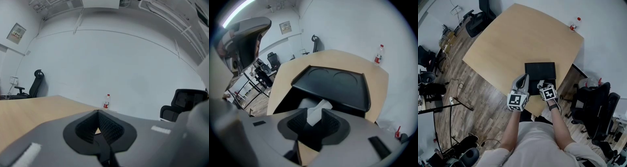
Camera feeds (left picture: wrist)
I need the actual distance from the table seen at (63, 106) to point (123, 98), not the on-screen one. Just about 80.8 centimetres.
What depth would a depth sensor at the camera report for the table seen at (63, 106)? Depth: 56.3 centimetres.
Guess how far point (99, 29) is from the lens. Around 97.9 centimetres.
is point (74, 46) further away than 220 centimetres from cam no
Roughly how far is point (135, 97) from point (85, 62) in the actual scene? It's about 97.5 centimetres.
